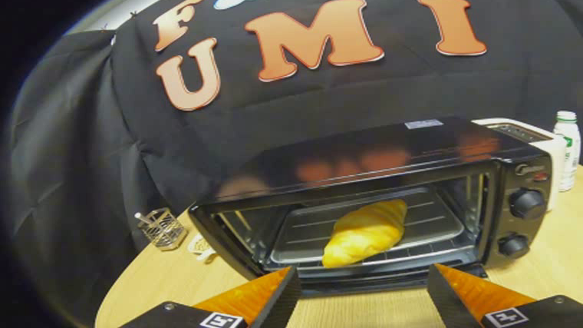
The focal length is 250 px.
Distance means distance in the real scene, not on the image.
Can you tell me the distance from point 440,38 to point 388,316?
788 mm

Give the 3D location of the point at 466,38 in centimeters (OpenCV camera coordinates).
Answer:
(47.3, -45.5, 52.3)

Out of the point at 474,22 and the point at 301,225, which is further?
the point at 474,22

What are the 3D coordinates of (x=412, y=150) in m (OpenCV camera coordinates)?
(0.123, -0.017, 0.237)

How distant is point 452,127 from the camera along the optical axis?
0.291 metres

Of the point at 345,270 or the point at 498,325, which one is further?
the point at 345,270

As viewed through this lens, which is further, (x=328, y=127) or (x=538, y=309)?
(x=328, y=127)

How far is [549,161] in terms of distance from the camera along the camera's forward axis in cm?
13.3

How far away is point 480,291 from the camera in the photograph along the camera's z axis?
0.079m

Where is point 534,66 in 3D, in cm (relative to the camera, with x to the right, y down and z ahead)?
(72.1, -40.2, 45.1)

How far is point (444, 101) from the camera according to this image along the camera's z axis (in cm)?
63.4

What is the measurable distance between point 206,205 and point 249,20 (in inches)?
29.75

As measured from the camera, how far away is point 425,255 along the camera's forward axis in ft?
0.797

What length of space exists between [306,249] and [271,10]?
799 mm

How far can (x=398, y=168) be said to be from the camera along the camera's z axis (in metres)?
0.199

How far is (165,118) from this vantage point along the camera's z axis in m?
0.991

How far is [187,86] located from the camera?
0.887 meters

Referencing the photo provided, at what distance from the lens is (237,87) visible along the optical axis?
83.0 cm

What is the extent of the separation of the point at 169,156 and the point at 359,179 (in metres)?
1.083

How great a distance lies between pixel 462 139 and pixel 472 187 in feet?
0.227

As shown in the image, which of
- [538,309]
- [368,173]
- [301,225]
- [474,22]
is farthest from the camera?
[474,22]

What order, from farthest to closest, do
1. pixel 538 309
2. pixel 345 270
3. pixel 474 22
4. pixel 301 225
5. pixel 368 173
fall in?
1. pixel 474 22
2. pixel 301 225
3. pixel 345 270
4. pixel 368 173
5. pixel 538 309

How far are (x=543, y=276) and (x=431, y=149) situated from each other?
25.7 cm
